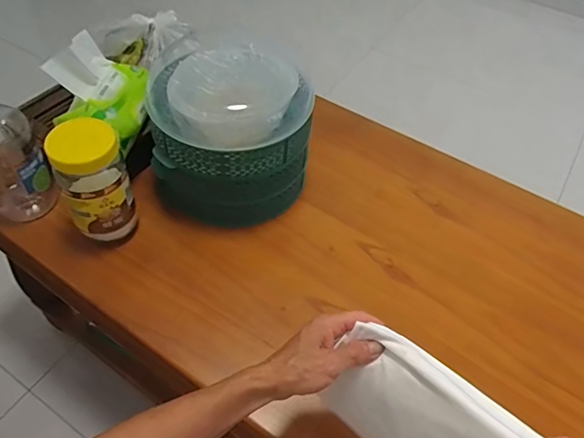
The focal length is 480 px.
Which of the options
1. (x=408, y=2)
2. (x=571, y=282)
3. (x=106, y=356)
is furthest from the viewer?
(x=408, y=2)

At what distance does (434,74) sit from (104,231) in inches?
60.87

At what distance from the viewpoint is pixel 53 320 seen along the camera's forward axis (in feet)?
3.446

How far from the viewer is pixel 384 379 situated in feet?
1.429

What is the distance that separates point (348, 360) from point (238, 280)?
0.892 ft

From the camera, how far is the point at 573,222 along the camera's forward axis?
0.763 metres

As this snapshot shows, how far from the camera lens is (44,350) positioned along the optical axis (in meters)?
1.058

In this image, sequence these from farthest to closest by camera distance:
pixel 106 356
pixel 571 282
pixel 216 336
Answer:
pixel 106 356 → pixel 571 282 → pixel 216 336

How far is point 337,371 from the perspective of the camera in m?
0.412

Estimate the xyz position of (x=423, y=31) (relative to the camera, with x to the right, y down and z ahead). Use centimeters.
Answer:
(57.7, -82.7, 214.9)

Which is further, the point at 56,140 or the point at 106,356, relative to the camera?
the point at 106,356

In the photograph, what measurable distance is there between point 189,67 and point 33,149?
0.789 ft

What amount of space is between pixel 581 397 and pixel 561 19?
2.081 metres

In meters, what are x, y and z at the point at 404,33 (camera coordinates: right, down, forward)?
(0.491, -0.810, 2.124)

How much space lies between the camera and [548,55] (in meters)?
1.937

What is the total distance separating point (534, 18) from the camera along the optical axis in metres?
2.186

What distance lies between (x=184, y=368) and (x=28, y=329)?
0.636m

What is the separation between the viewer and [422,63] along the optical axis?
6.271 ft

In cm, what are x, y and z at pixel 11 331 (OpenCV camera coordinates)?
(-61.8, 24.7, 104.4)

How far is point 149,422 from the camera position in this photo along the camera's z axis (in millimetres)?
372

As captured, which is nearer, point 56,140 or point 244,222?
point 56,140

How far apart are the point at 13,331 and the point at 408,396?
95.2cm

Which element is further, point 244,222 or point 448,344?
point 244,222
